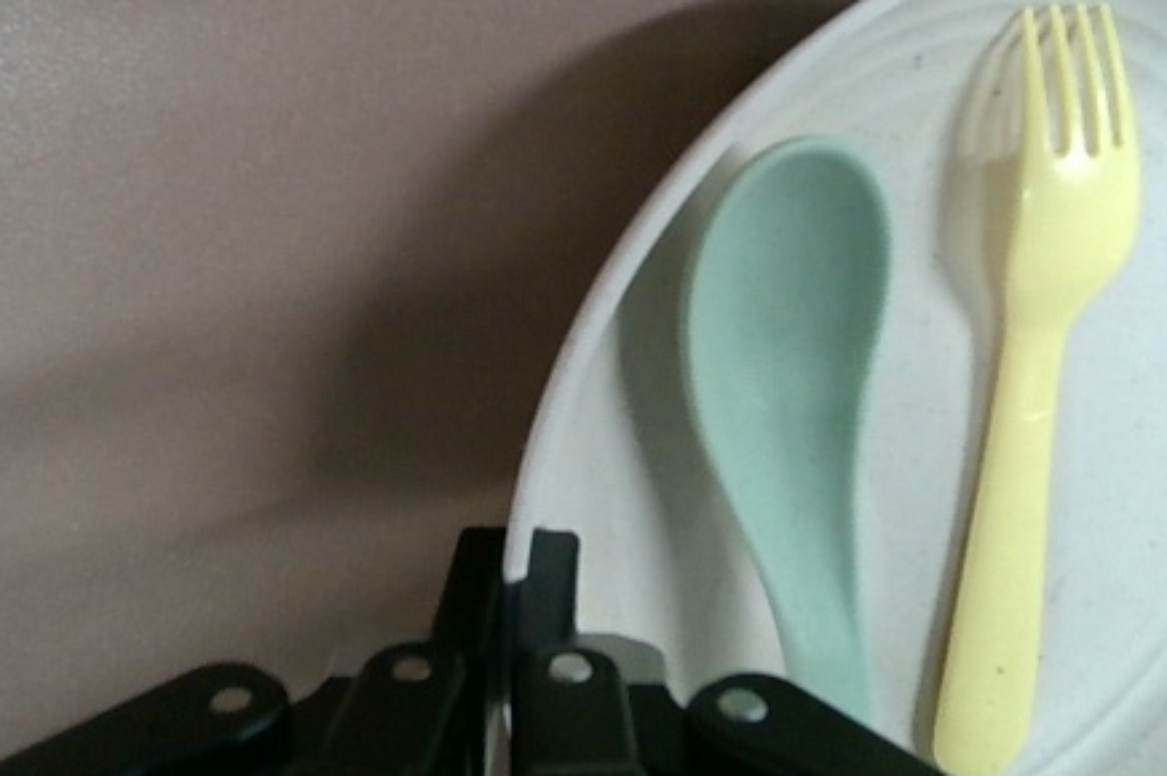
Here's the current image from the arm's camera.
Q: What's the range from the camera to the fork located at x=1074, y=207?
A: about 0.189 m
Q: Tell me the distance from the viewpoint to the spoon located at x=790, y=252.
A: about 0.166 m
Q: What is the maximum extent of the spoon located at x=790, y=252?
A: about 0.076 m
Q: How far is it from the fork located at x=1074, y=207 over to the spoon located at x=790, y=252?
A: about 0.062 m
